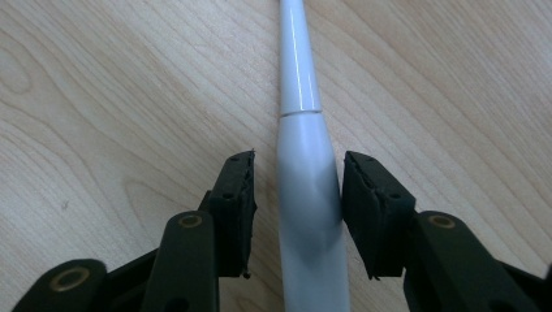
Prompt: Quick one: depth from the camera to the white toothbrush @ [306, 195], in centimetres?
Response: Estimated at 8.6 centimetres.

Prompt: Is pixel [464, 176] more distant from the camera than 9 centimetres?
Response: Yes.

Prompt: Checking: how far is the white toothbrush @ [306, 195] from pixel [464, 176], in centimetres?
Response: Looks like 8.3 centimetres.

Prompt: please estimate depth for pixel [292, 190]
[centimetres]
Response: 8.7 centimetres, roughly.

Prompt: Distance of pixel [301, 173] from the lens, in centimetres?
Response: 8.6 centimetres.

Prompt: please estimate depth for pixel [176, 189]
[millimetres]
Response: Looks like 117 millimetres.

